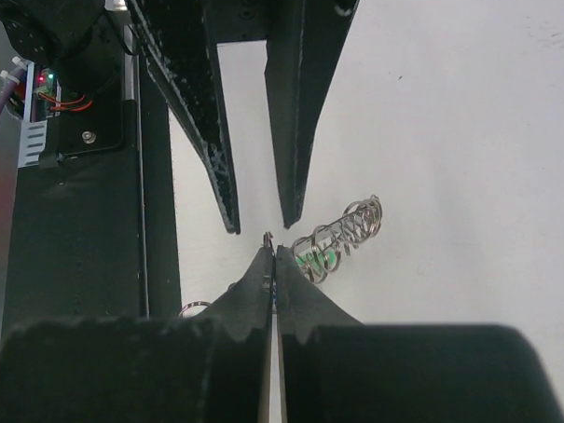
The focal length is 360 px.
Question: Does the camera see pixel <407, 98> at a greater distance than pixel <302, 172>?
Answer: yes

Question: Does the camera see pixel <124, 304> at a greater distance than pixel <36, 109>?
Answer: no

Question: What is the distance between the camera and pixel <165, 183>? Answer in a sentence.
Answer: Pixel <165, 183> sits 382 mm from the camera.

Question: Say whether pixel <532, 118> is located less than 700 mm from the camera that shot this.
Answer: yes

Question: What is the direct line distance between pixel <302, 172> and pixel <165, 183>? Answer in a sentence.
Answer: The Euclidean distance from pixel <302, 172> to pixel <165, 183> measures 284 mm.

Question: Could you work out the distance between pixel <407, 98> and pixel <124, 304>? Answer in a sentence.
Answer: Between pixel <407, 98> and pixel <124, 304>, the distance is 367 mm.

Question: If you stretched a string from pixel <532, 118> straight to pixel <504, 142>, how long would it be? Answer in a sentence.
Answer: Measured in 3D, the distance from pixel <532, 118> to pixel <504, 142> is 46 mm.

